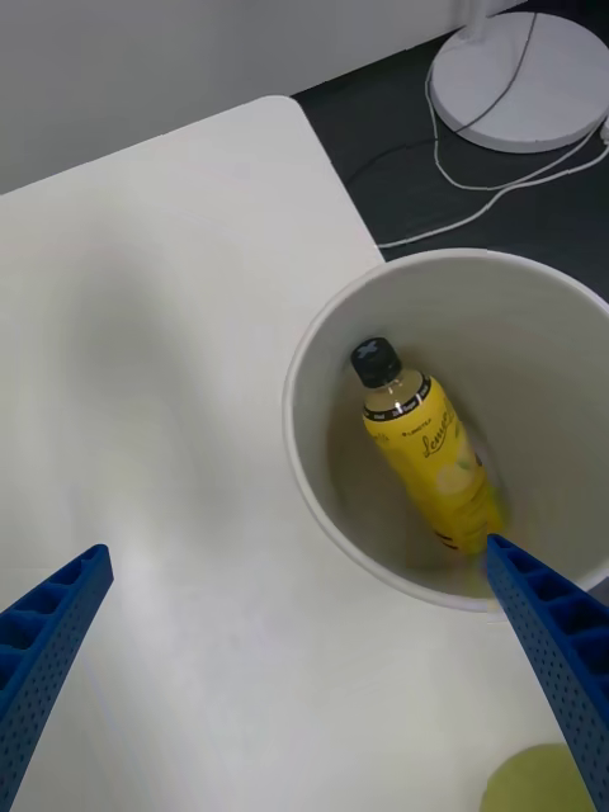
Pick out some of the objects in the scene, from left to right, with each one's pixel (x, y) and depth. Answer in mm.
1. yellow lemon drink bottle: [407, 414]; 349 mm
2. white bucket: [519, 347]; 353 mm
3. green round object: [543, 778]; 386 mm
4. white round lamp base: [558, 94]; 1519 mm
5. white cable: [567, 155]; 1491 mm

